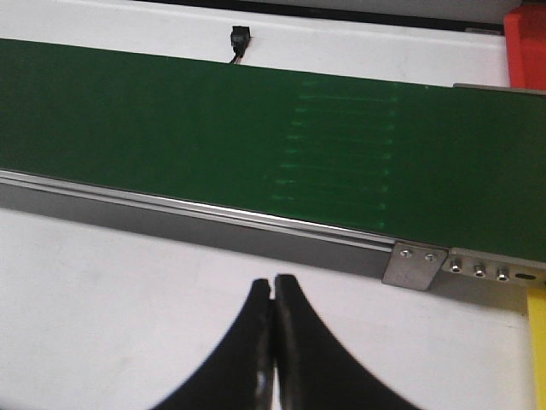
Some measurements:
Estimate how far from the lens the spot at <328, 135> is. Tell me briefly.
The spot at <328, 135> appears at a camera distance of 326 millimetres.

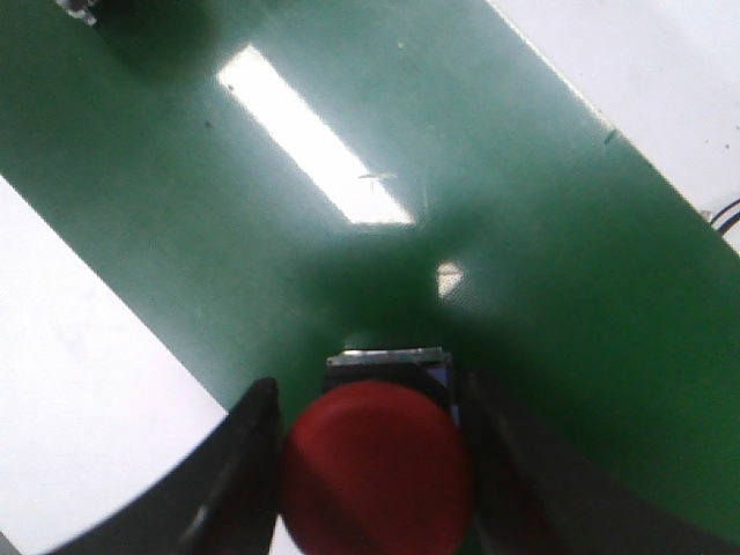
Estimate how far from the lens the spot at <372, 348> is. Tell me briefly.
The spot at <372, 348> appears at a camera distance of 175 millimetres.

